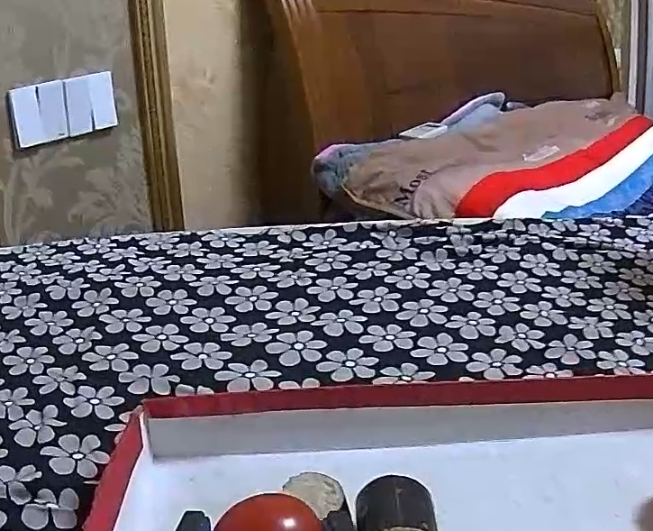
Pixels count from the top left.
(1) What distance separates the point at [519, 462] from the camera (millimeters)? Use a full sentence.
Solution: In this image, the depth of the point at [519, 462] is roughly 321 mm.
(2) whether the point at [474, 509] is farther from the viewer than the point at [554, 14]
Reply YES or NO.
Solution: NO.
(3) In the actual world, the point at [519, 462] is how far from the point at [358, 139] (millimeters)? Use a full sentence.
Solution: The distance from the point at [519, 462] to the point at [358, 139] is 1083 mm.
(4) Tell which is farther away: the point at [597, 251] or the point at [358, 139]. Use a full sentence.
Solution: Between the point at [597, 251] and the point at [358, 139], the greater distance from the camera belongs to the point at [358, 139].
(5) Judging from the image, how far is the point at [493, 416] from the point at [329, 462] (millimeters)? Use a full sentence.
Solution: The point at [493, 416] and the point at [329, 462] are 88 mm apart.
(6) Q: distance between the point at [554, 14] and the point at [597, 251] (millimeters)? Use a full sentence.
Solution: The point at [554, 14] and the point at [597, 251] are 1779 mm apart.
